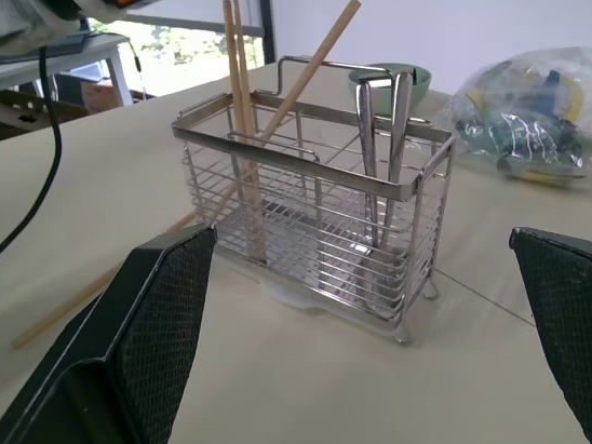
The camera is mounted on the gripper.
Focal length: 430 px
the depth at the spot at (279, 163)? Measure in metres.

Its depth is about 0.281 metres.

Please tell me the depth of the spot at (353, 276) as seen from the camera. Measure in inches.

12.9 inches or so.

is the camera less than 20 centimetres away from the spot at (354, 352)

no

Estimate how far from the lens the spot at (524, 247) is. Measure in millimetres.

Somewhere near 97 millimetres.

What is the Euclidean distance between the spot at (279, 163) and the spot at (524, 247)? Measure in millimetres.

It comes to 200 millimetres.

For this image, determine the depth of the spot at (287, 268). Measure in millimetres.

Maybe 371 millimetres.

